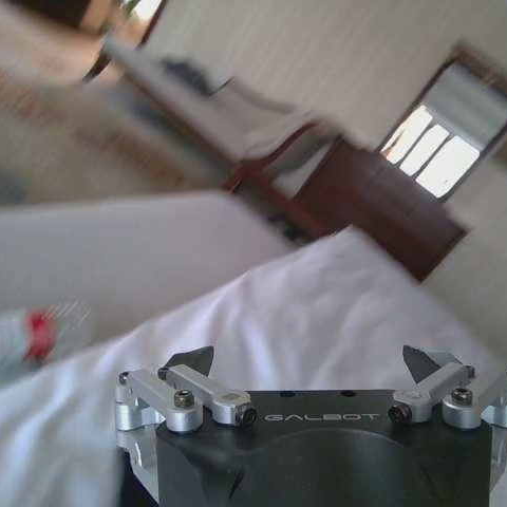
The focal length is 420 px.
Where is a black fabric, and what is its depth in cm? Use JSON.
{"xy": [183, 69], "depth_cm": 345.8}
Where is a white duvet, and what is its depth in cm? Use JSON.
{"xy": [323, 317], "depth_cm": 85.5}
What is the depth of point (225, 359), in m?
0.554
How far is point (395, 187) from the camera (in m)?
3.009
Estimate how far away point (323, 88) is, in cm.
346.4
